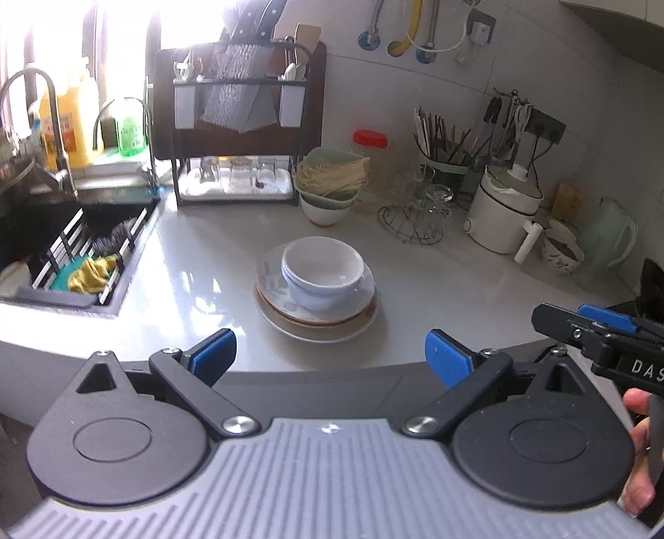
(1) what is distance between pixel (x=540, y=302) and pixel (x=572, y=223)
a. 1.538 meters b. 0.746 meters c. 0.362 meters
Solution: b
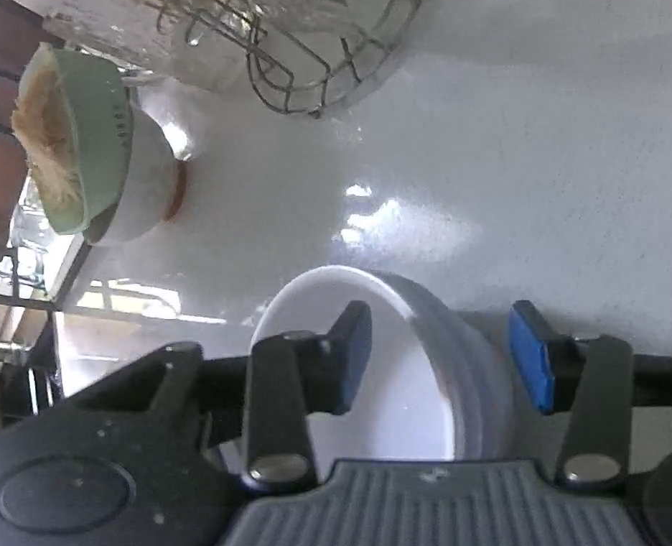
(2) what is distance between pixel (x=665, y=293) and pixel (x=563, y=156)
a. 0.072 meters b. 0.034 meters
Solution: a
